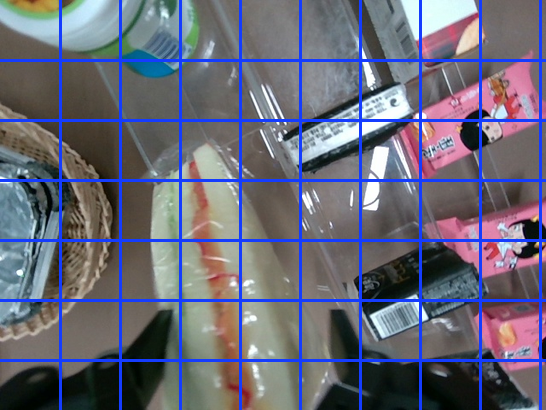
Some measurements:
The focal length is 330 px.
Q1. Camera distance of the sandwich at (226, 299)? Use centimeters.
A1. 13.6 cm

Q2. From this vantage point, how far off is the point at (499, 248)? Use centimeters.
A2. 27.2 cm

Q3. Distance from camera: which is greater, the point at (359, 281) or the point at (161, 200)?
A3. the point at (359, 281)

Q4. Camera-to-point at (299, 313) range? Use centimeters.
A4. 16.4 cm

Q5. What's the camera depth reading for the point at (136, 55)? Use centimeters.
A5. 14.5 cm

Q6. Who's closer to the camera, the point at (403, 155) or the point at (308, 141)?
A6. the point at (308, 141)

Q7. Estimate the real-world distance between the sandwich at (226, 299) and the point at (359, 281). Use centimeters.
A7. 14.0 cm

